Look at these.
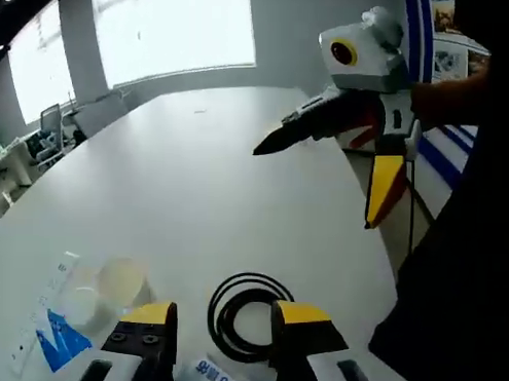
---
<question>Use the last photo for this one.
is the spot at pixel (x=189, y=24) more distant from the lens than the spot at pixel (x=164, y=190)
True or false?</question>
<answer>true</answer>
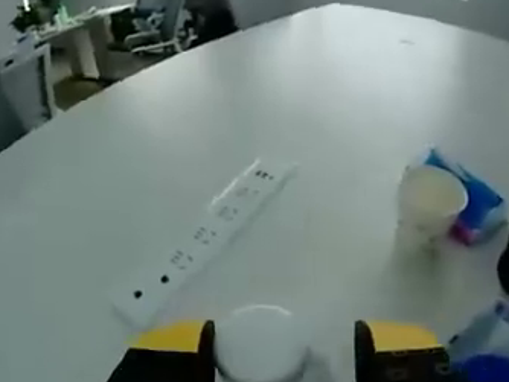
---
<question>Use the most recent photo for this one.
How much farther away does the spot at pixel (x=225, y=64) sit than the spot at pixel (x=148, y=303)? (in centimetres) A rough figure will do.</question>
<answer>52 cm</answer>
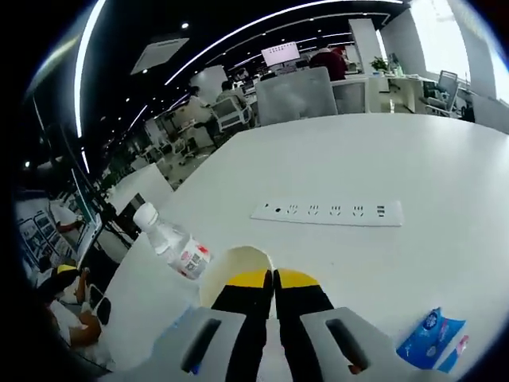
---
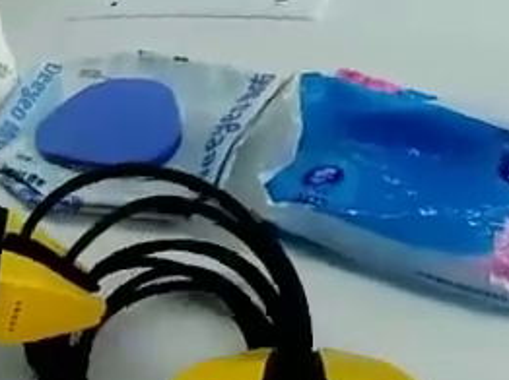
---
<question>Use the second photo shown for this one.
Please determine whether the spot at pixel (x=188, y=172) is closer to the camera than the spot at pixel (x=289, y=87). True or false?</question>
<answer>true</answer>
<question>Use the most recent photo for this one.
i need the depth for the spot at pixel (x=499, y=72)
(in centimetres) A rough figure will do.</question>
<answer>24 cm</answer>
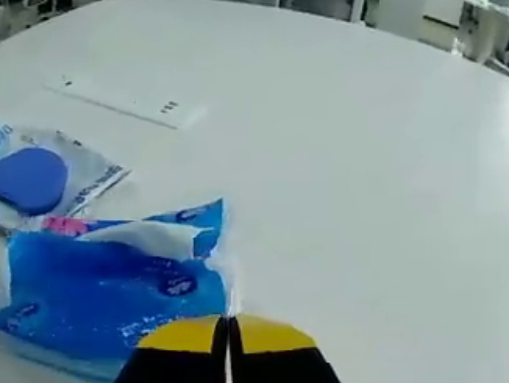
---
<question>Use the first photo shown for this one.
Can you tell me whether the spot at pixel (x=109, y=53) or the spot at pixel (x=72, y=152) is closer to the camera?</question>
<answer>the spot at pixel (x=72, y=152)</answer>
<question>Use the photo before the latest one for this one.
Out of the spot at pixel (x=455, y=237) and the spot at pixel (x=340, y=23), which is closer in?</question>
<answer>the spot at pixel (x=455, y=237)</answer>
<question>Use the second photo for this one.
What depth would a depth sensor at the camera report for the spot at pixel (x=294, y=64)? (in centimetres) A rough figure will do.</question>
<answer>79 cm</answer>
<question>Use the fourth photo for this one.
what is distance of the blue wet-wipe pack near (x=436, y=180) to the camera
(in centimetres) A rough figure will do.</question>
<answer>16 cm</answer>
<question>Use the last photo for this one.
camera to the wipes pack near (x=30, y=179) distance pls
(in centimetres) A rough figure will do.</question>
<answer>28 cm</answer>
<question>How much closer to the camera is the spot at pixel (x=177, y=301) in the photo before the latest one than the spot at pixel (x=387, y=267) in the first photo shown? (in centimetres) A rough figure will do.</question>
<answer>12 cm</answer>
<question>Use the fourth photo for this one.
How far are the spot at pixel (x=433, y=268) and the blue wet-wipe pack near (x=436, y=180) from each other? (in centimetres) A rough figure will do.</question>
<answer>4 cm</answer>
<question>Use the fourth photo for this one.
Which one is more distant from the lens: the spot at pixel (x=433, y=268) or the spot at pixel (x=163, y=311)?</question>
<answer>the spot at pixel (x=163, y=311)</answer>
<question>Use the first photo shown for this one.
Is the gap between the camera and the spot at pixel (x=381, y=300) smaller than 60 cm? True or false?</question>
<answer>true</answer>
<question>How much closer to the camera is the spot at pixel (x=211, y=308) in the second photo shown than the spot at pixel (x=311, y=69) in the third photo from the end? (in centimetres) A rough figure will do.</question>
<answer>39 cm</answer>
